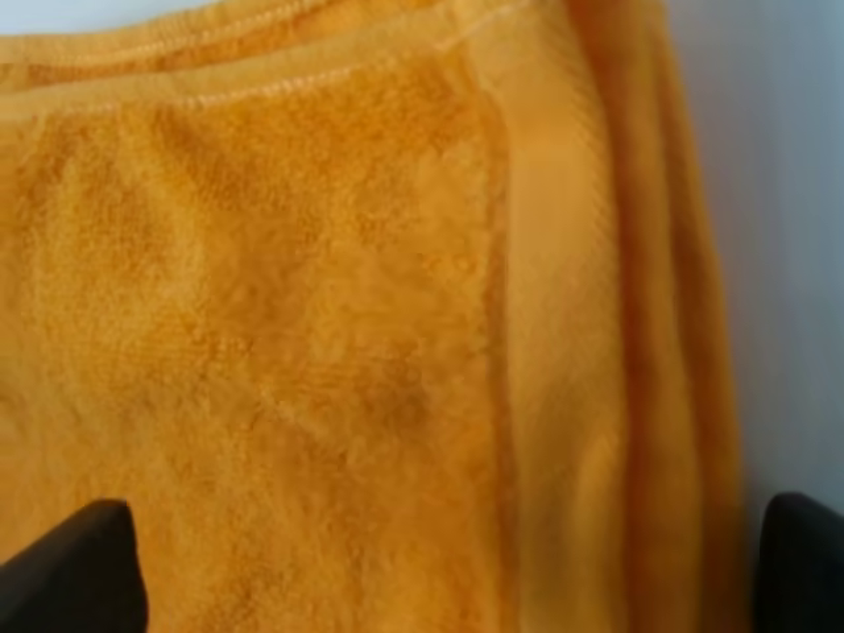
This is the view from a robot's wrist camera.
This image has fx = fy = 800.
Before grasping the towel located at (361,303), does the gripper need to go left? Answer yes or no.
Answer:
Yes.
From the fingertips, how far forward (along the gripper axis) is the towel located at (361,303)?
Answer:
Projected onto the approach axis, the distance from the fingertips to the towel located at (361,303) comes to 3.4 centimetres.
